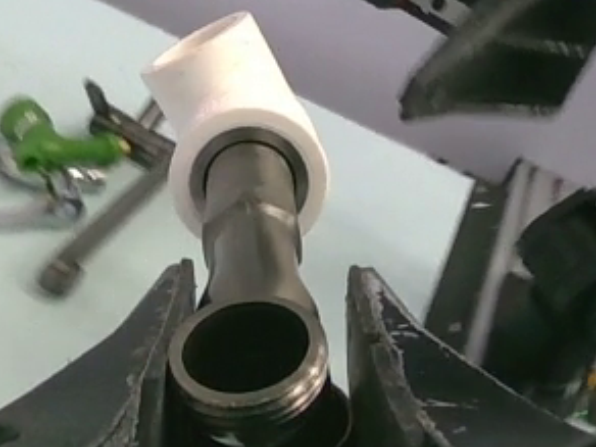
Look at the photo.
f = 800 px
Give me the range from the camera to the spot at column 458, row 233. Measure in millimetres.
Depth: 748 mm.
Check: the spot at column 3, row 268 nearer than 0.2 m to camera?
No
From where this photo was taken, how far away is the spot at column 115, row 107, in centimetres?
Approximately 67.4 cm.
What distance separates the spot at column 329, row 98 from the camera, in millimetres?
It's about 881 mm away.
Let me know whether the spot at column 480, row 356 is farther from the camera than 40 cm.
Yes
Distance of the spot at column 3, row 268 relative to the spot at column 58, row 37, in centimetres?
I get 32.7 cm.
